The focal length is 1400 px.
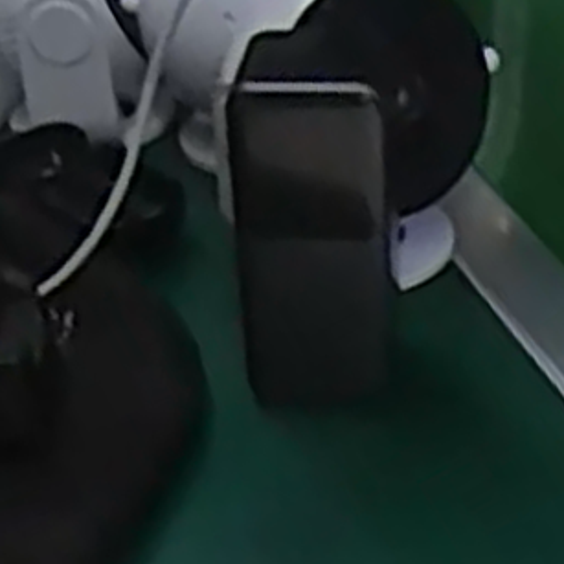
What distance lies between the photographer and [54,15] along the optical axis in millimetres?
652

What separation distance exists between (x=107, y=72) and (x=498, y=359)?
0.25 meters

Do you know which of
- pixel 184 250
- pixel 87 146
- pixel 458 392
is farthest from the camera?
pixel 87 146

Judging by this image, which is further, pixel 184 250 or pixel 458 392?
pixel 184 250

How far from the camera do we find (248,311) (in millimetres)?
501

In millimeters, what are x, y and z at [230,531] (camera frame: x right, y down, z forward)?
(-17, 85, 473)

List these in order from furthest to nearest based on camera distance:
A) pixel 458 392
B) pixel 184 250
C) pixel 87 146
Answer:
pixel 87 146
pixel 184 250
pixel 458 392

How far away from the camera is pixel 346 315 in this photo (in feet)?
1.67

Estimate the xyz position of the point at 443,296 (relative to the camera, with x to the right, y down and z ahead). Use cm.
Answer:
(6.8, 0.6, 59.6)

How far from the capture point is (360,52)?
53.2cm

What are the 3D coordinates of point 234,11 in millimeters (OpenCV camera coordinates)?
(-21, -118, 633)

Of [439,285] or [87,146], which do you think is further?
[87,146]

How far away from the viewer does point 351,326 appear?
0.51m

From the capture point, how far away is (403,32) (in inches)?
21.50

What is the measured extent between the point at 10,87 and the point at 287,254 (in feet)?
0.93

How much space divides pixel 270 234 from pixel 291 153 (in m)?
0.03

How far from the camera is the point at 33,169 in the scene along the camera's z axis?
0.69m

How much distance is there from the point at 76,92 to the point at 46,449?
9.82 inches

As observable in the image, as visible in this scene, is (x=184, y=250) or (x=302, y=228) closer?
(x=302, y=228)

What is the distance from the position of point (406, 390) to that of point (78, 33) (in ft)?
0.76

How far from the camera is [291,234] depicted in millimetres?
488

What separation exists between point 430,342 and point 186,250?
0.365 ft

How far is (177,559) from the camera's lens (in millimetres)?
457
